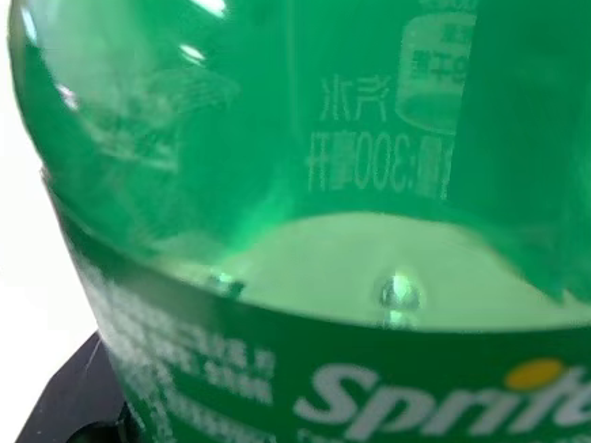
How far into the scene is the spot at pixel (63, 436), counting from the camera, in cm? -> Maybe 6.2 centimetres.
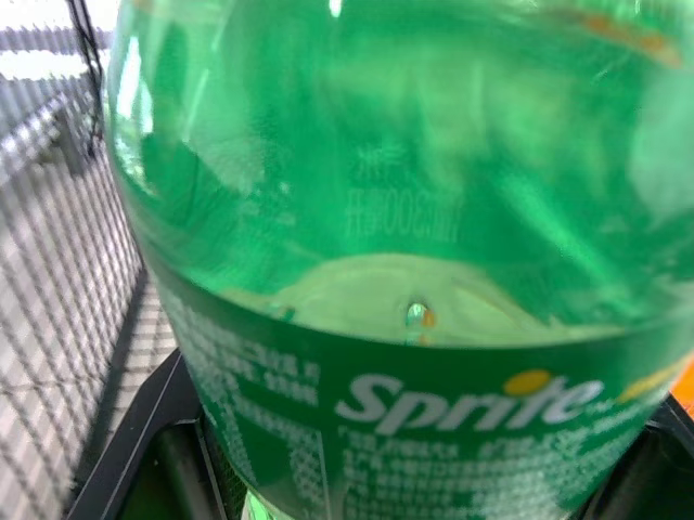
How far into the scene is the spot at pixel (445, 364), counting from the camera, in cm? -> Maybe 4.6 centimetres.
